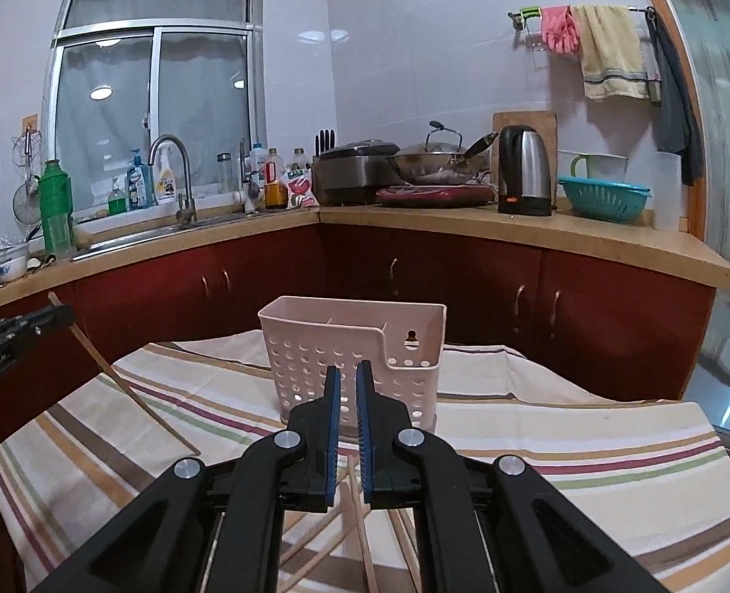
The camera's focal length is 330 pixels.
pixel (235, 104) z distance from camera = 55.8 inches
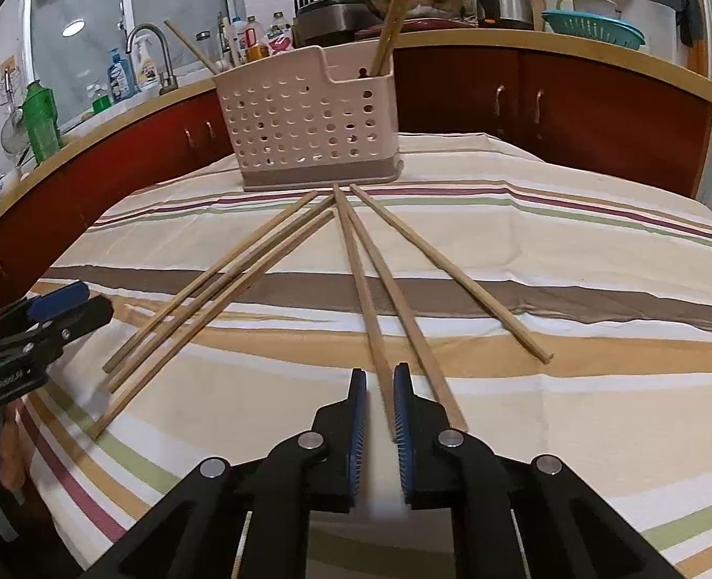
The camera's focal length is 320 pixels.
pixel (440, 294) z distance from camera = 6.8 inches
